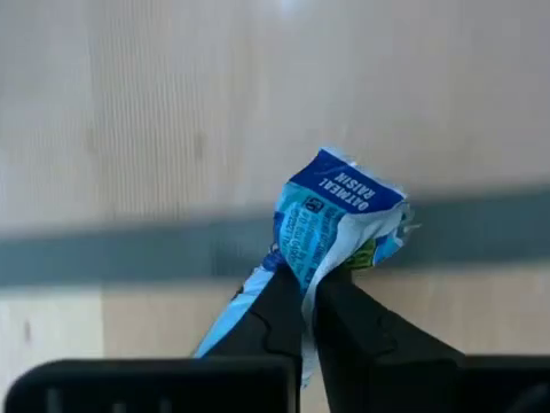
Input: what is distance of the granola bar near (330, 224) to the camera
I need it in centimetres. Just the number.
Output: 9.1
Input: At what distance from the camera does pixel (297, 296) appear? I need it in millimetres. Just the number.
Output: 84
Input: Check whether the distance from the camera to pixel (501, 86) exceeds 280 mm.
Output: No
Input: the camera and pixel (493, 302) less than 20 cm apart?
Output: Yes
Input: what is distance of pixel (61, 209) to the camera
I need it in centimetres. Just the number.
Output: 14.9
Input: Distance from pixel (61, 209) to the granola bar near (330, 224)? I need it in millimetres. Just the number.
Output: 117
